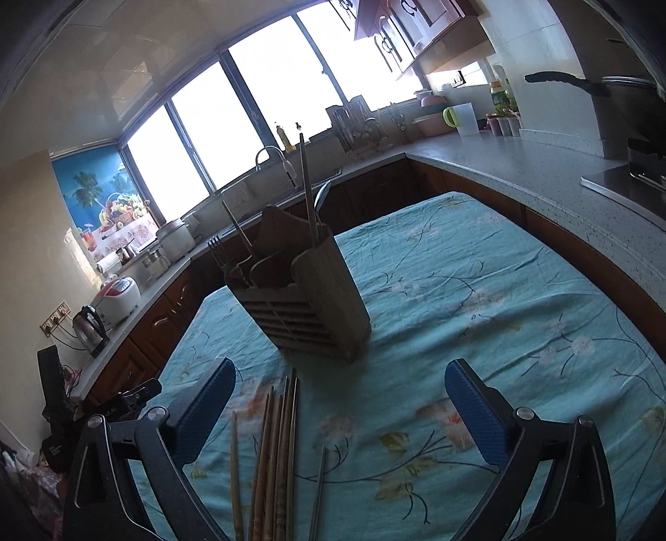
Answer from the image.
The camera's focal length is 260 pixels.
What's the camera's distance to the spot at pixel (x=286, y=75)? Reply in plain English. The spot at pixel (x=286, y=75) sits 145.8 centimetres from the camera.
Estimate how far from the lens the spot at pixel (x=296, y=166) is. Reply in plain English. The spot at pixel (x=296, y=166) sits 163.1 centimetres from the camera.
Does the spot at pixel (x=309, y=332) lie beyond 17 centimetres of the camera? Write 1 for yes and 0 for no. 1
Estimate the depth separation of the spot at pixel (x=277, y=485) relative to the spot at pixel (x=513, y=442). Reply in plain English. The offset in depth of the spot at pixel (x=277, y=485) relative to the spot at pixel (x=513, y=442) is 13.1 centimetres.
